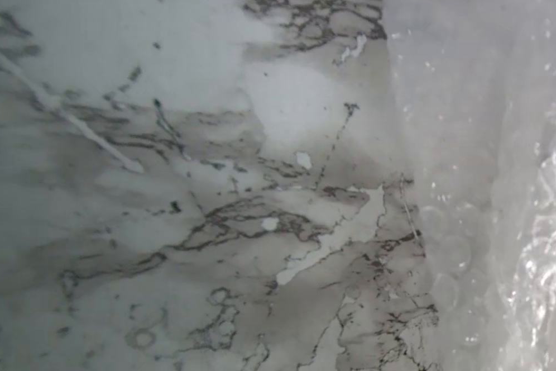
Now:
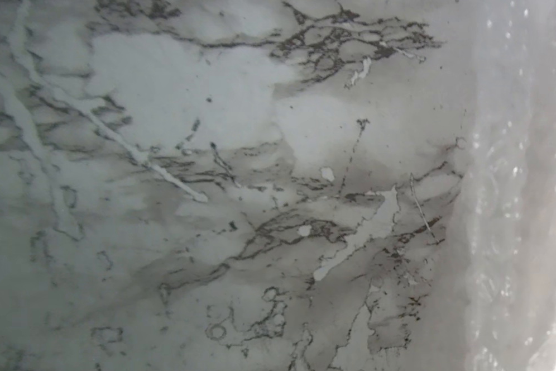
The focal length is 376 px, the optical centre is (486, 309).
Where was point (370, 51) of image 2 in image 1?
[367, 27]
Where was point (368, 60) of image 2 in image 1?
[363, 37]
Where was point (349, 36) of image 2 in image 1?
[343, 5]
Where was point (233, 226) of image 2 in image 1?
[175, 207]
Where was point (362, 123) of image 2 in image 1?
[349, 108]
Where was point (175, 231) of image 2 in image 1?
[92, 204]
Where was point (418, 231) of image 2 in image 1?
[405, 238]
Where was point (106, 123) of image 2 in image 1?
[0, 49]
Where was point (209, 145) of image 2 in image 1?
[152, 102]
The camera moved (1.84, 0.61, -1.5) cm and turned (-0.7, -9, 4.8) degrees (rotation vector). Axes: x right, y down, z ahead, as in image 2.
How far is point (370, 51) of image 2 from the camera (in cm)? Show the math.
Match in image 1: (367, 27)
Lens distortion: small, but non-square pixels can throw off triangulation
Estimated depth ≈ 15.4 cm
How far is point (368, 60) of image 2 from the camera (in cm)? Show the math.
Match in image 1: (363, 37)
Lens distortion: small, but non-square pixels can throw off triangulation
Estimated depth ≈ 15.3 cm
